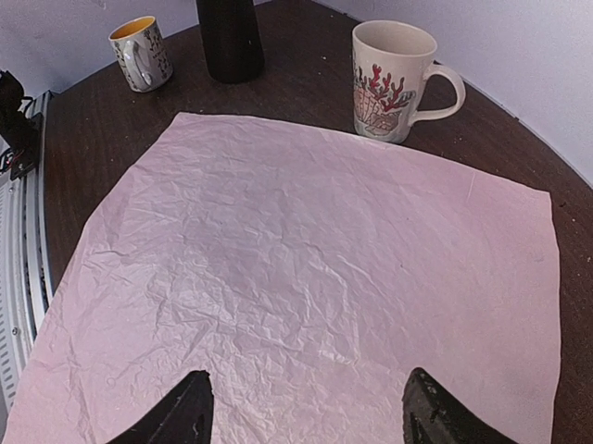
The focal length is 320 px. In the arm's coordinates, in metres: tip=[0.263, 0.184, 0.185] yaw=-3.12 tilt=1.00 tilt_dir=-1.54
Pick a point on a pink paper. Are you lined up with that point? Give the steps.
Pink paper: pixel (306, 264)
Spot straight below the gripper: (309, 398)
Offset right in the image ~ -0.001 m
Offset up in the image ~ 0.127 m
Image right, in the arm's axes = (cos(yaw), sin(yaw)) = (cos(-3.12), sin(-3.12)) = (-1.000, -0.022)
Image up, in the arm's axes = (-sin(yaw), cos(yaw)) = (0.022, -1.000)
Move = offset right * image right + offset up * image up = -0.001 * (-1.000, -0.022) + 0.127 * (0.022, -1.000) = (0.004, -0.127) m
New position = tip + move = (0.263, 0.184) + (0.004, -0.127) = (0.267, 0.057) m
Distance to move = sqrt(0.004**2 + (-0.127)**2) = 0.127 m
Lined up (within 0.02 m)? 0.127 >= 0.02, so no
